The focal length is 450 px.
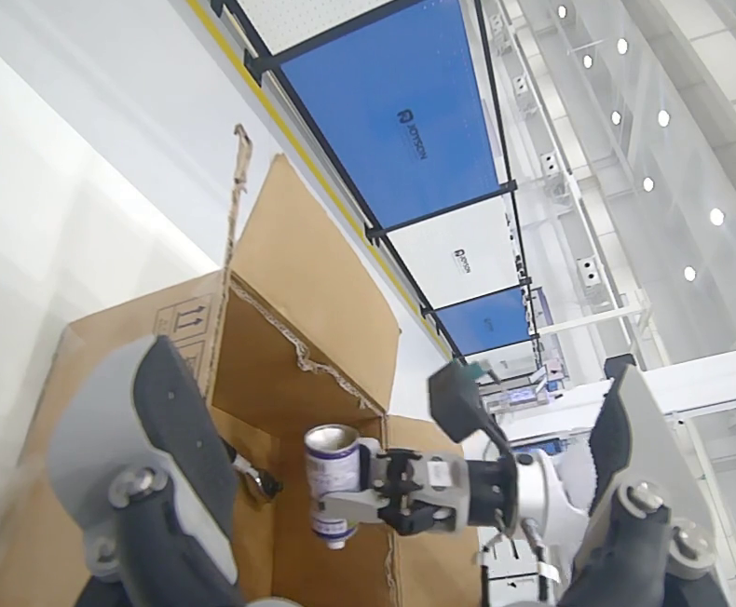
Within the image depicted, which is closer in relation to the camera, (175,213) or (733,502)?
(175,213)

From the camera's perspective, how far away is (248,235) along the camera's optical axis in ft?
1.129

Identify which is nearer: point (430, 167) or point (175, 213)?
point (175, 213)

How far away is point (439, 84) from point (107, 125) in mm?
1762

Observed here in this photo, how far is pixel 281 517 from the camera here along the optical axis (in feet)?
1.697

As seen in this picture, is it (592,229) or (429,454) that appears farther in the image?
(592,229)

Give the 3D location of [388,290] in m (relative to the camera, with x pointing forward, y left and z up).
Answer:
(3.653, -0.177, 0.099)

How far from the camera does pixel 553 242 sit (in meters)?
6.692

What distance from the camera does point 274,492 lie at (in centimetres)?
50.4

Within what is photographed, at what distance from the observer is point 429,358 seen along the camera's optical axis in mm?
4349

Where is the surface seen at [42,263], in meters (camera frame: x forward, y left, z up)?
(0.371, 0.261, 0.032)

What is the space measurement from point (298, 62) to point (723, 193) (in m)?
5.436

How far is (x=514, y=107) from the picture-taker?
22.564ft

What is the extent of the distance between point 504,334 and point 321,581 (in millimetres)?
4867

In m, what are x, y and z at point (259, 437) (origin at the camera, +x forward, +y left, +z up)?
(0.546, 0.134, -0.165)

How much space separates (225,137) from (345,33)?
0.850m

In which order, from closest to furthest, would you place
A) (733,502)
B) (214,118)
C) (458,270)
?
1. (214,118)
2. (458,270)
3. (733,502)

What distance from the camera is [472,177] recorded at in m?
3.086

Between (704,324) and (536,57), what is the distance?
482.7 centimetres

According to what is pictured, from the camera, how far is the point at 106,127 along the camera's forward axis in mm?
1332

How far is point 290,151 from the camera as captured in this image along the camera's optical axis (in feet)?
8.297

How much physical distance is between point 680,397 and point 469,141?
404.8 centimetres

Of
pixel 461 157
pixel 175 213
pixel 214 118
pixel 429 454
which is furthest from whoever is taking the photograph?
pixel 461 157
